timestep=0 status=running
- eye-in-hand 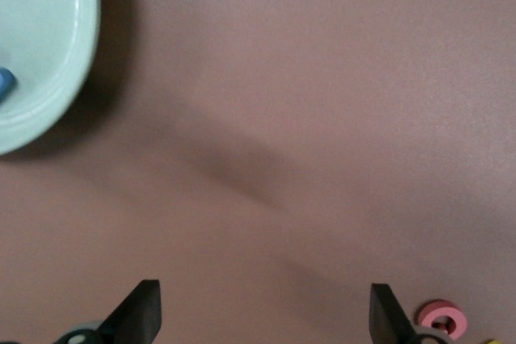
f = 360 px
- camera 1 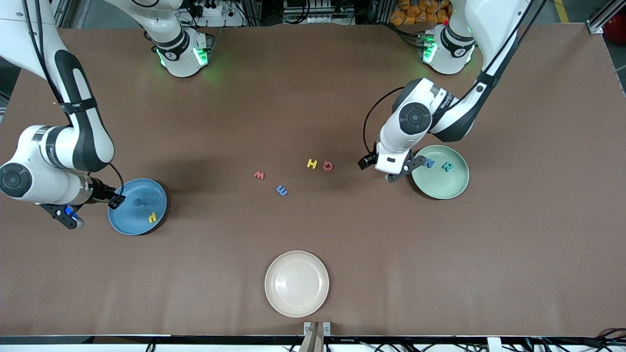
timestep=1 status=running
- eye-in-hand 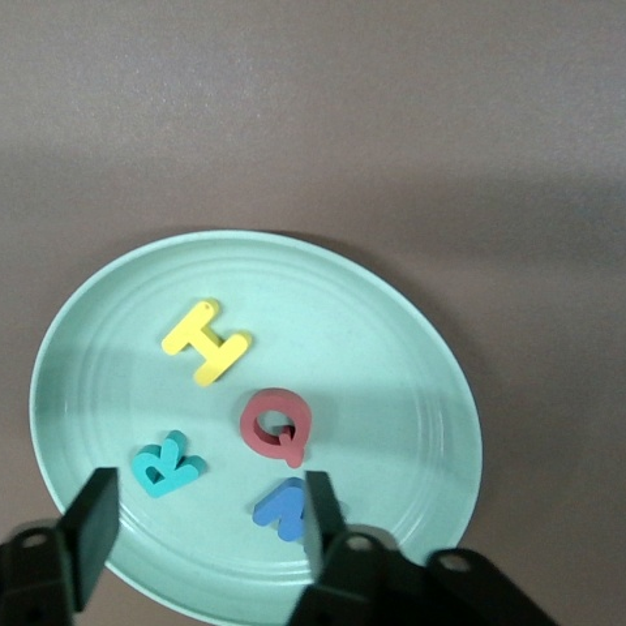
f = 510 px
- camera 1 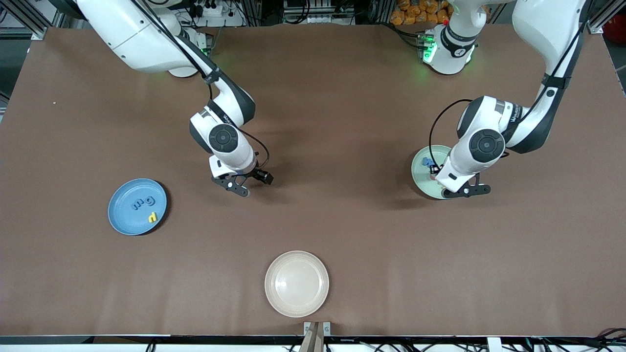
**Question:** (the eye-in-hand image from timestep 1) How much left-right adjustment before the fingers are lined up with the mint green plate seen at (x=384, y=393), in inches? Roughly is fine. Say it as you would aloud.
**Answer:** right: three inches

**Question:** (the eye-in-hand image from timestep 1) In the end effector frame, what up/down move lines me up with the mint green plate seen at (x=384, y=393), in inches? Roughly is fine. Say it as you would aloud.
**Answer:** up: one inch

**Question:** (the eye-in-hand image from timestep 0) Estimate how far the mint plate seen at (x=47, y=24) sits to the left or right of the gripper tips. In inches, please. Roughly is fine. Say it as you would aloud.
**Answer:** left: five inches

